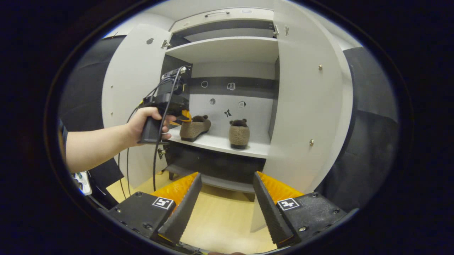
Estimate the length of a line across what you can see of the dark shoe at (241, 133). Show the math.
Real size ≈ 6.9 cm
Edges: (229, 133), (249, 133)
Size in pixels = 249 − 229 = 20 px
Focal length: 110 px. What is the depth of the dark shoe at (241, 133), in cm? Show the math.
Distance = focal length × real size / size in pixels = 110 × 6.9 / 20 = 38.0 cm
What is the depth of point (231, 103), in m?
0.61
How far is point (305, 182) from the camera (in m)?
0.11
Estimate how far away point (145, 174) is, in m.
0.37
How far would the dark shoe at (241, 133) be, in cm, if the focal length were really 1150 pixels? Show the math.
Distance = focal length × real size / size in pixels = 1150 × 6.9 / 20 = 396.8 cm
